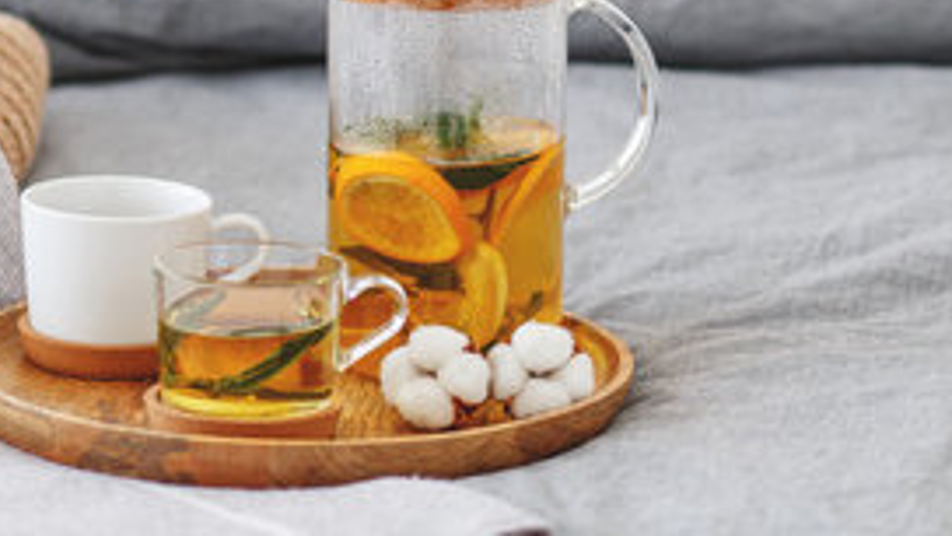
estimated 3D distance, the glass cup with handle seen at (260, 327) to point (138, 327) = 0.3 ft
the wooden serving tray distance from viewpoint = 4.8 ft
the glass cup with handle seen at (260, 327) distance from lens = 4.8 ft
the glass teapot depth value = 5.1 ft
